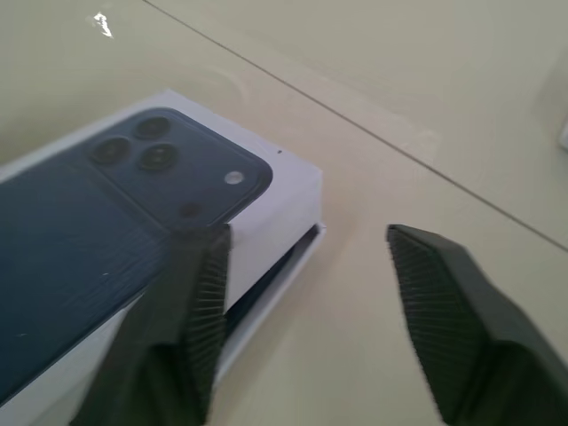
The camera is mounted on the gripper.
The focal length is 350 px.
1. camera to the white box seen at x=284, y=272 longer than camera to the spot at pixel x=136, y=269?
Yes
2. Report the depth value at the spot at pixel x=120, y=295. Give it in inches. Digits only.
3.9
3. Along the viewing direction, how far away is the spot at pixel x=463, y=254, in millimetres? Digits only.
74
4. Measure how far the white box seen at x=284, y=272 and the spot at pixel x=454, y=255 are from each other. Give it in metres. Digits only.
0.078
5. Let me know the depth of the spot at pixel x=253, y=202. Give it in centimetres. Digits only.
12.4
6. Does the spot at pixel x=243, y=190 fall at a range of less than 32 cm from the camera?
Yes
